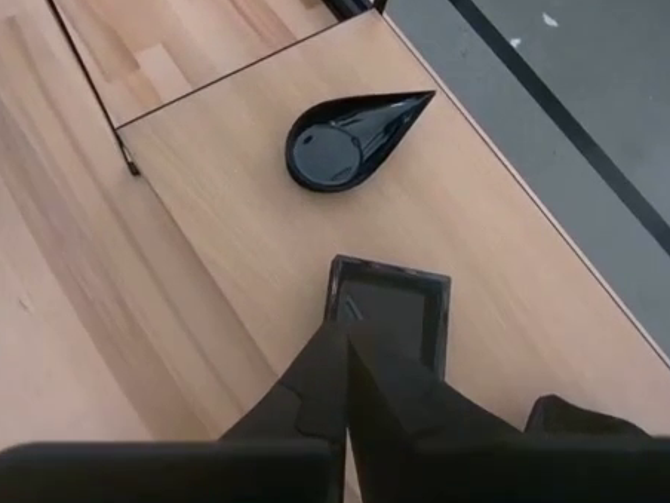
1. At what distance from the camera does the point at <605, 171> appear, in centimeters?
148.0cm.
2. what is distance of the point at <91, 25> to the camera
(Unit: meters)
0.340m.
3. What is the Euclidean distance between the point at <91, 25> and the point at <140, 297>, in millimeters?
207mm.
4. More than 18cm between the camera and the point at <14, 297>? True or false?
True.
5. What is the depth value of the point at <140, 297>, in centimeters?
28.9cm.
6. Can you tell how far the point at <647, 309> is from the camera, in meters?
1.366m.
